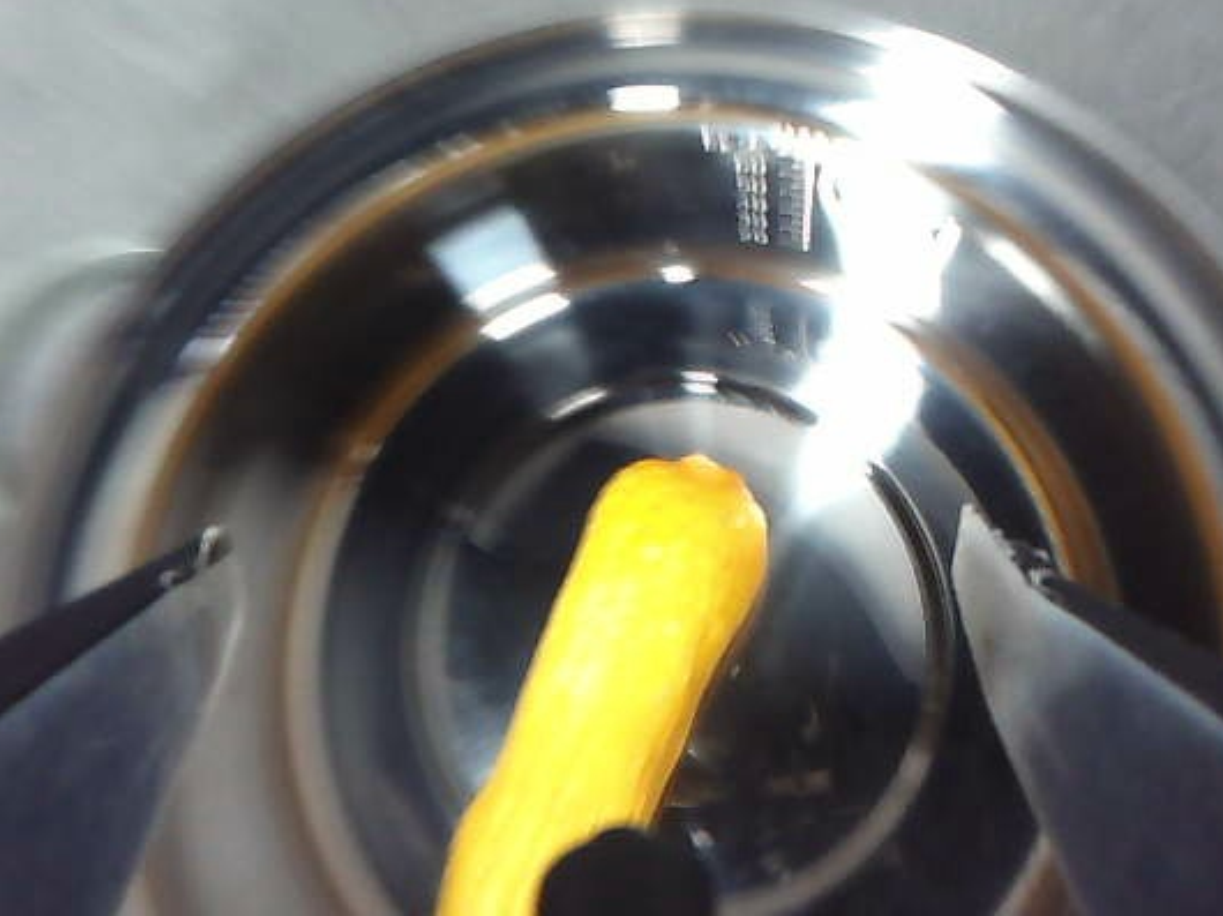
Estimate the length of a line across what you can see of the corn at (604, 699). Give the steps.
Real size ~ 3.6 cm
Edge pixels: (528, 668), (688, 735)
Size in the image = sqrt((688 - 528)**2 + (735 - 668)**2) = 173 px
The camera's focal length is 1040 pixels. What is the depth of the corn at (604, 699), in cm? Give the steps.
Depth = focal length * real size / size in the image = 1040 * 3.6 / 173 = 21.6 cm
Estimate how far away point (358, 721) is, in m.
0.235
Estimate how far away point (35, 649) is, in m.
0.095
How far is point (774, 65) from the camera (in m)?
0.188
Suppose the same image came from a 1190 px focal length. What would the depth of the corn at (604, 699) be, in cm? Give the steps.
Depth = focal length * real size / size in the image = 1190 * 3.6 / 173 = 24.8 cm
